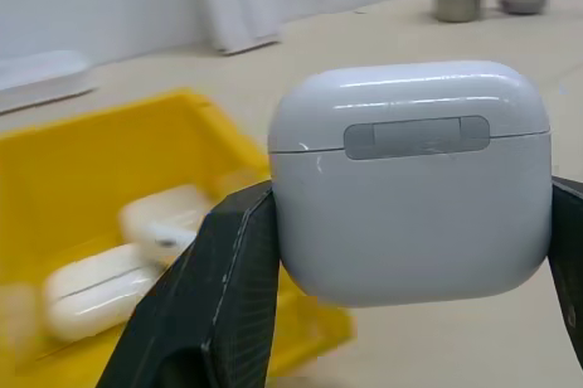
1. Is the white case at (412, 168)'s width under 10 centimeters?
yes
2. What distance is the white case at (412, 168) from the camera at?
8.7 centimeters
